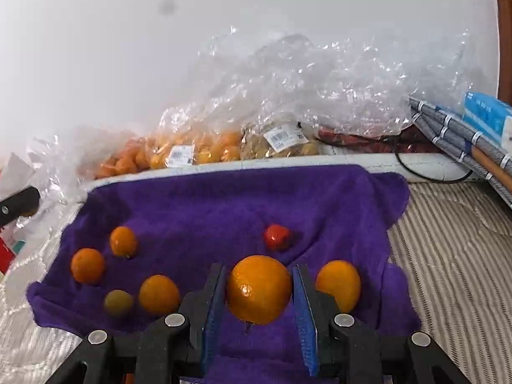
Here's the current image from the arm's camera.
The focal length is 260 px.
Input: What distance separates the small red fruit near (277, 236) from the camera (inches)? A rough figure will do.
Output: roughly 9 in
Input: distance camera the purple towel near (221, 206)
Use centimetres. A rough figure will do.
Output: roughly 29 cm
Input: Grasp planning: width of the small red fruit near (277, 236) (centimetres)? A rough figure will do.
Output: roughly 2 cm
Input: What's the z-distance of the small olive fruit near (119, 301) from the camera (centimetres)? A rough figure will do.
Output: roughly 19 cm
